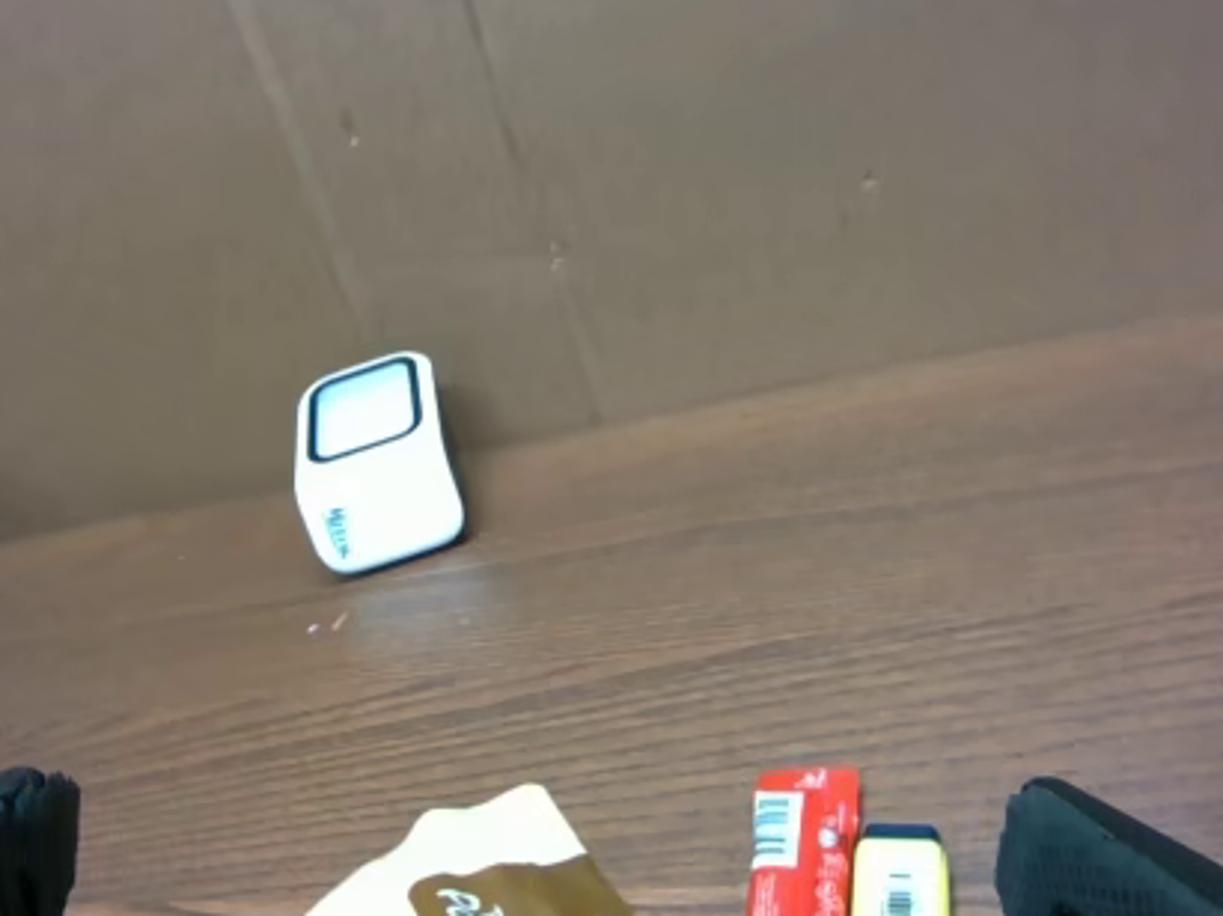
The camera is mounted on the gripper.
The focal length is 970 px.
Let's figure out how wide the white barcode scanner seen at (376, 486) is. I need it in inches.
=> 3.4 inches
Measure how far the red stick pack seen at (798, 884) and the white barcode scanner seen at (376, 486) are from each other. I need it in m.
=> 0.328 meters
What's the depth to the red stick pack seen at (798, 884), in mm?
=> 279 millimeters
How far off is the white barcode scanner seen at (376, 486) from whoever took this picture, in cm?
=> 53.8 centimeters
